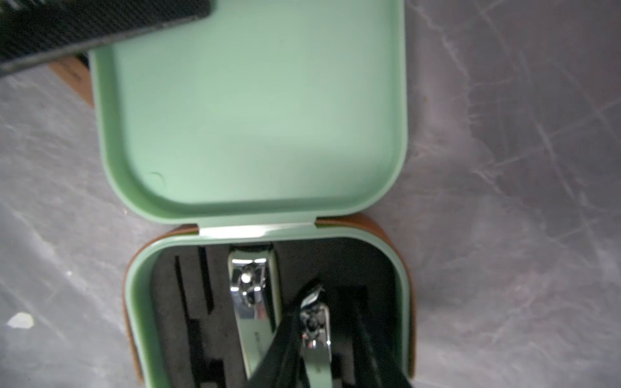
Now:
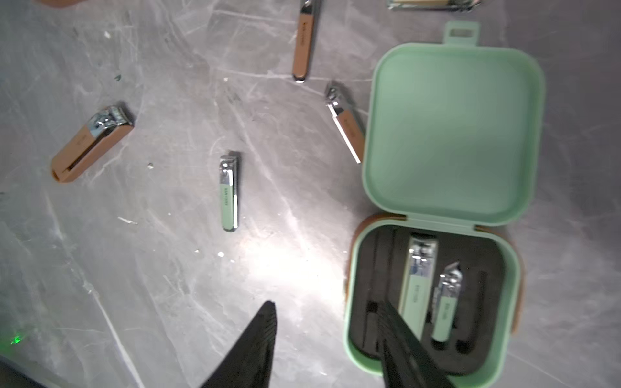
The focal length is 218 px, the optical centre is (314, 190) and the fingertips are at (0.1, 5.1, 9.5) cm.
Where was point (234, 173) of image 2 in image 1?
out of view
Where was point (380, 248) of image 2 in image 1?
[187, 282]
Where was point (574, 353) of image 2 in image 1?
[505, 361]
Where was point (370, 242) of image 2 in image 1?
[167, 276]
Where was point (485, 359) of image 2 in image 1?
out of view
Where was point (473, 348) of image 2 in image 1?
out of view
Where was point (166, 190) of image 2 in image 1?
out of view
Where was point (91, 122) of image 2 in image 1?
out of view
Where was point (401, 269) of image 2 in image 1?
[231, 310]
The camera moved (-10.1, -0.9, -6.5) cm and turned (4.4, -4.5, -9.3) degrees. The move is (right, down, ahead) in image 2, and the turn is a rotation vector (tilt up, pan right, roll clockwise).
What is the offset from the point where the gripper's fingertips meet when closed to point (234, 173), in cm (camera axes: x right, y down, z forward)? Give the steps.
Same point in image 1: out of view, so can't triangulate
Depth ≈ 17.1 cm
Right of the camera = (x − centre x) × depth / focal length = (234 − 314) × 17.1 / 218 = -6.3 cm
Down from the camera = (y − centre y) × depth / focal length = (173 − 190) × 17.1 / 218 = -1.3 cm
Offset = (right, down, depth) − fingertips = (-6.3, -1.3, 17.1) − (0.1, 5.1, 9.5) = (-6.4, -6.4, 7.6) cm
Between the fingers? no
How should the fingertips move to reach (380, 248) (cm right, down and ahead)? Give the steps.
Same point in image 1: (187, 282)
Lens distortion: small
Without the rotation = (187, 282) rotated by (-4.4, 4.5, 9.3) degrees = (191, 277)
Disparity in x = 191 − 380 = -189 px
Pixels from centre = 191 − 314 = -123 px
Depth = (focal length × move right − pixels from centre × move ahead) / disparity = (218 × (-10.1) − (-123) × (-6.5)) / (-189) = (-2201.8 − 799.5) / (-189) = -3001.3 / (-189) = 15.9 cm
Right of the camera ≈ 4.7 cm
Down from the camera ≈ 3.9 cm
Offset = (right, down, depth) − fingertips = (4.7, 3.9, 15.9) − (0.1, 5.1, 9.5) = (4.6, -1.2, 6.4) cm
Between the fingers? no
